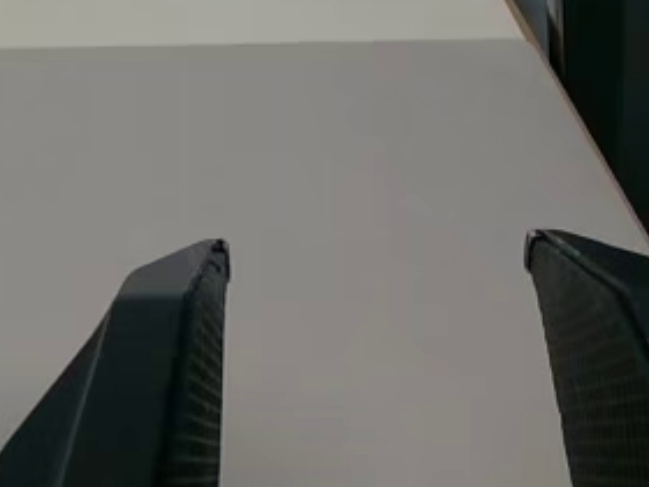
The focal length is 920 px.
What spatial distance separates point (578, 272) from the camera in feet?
0.29

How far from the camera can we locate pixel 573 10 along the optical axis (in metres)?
0.49

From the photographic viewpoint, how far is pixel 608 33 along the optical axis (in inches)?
19.76

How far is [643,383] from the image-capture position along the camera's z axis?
0.237ft

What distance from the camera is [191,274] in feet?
0.28

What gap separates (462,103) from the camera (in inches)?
17.94

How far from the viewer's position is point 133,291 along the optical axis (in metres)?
0.08
